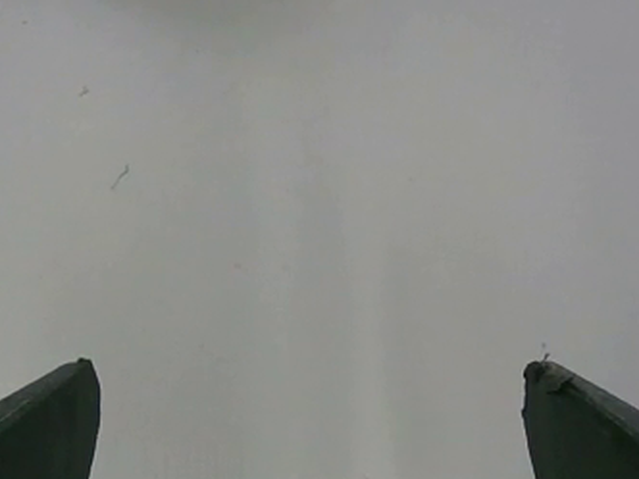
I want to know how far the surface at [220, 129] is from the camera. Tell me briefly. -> Close to 43.7 cm.
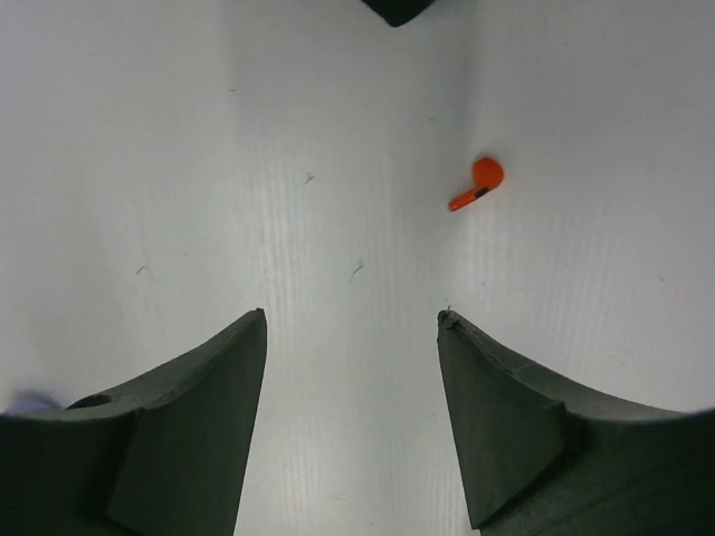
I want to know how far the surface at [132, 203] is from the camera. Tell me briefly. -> Close to 25.9 cm.
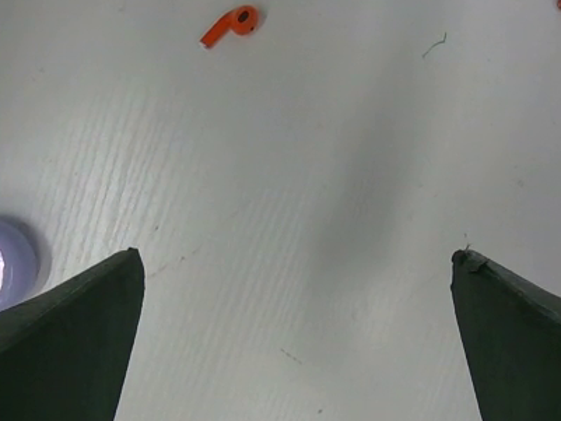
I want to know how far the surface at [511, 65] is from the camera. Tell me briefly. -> Close to 27.4 cm.
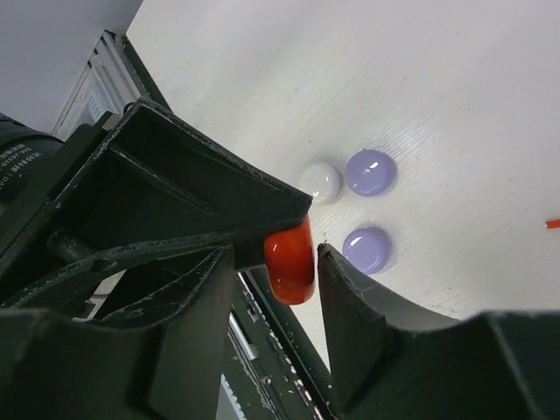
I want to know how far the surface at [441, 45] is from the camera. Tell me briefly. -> Close to 32.7 cm.
